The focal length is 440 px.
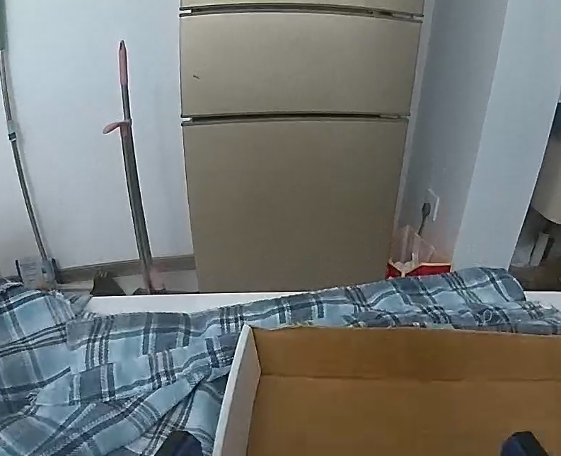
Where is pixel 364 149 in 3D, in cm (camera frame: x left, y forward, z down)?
(-19.5, 102.4, -19.1)

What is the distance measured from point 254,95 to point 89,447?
848 millimetres

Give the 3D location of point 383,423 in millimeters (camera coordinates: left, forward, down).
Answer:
(-57, 226, 111)

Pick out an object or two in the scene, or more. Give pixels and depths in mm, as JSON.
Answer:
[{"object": "open cardboard box", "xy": [424, 365], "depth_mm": 248}, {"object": "plaid shirt", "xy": [35, 407], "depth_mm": 231}]

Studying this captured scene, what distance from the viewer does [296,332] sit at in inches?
9.71

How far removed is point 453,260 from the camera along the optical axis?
1316mm

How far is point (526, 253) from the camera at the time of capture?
1.777 metres

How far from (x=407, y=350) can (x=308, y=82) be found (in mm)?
803

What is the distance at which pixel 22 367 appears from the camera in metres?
0.256

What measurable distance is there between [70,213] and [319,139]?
1.050 metres

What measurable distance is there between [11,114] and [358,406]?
159.3 centimetres

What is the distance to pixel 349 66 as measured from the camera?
0.928 meters

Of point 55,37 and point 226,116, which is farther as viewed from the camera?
point 55,37

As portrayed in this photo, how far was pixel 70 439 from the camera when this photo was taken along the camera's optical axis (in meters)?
0.200

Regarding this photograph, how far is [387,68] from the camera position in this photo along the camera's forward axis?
93.5 centimetres

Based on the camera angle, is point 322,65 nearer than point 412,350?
No

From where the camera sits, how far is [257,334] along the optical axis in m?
0.248

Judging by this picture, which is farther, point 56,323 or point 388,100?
point 388,100
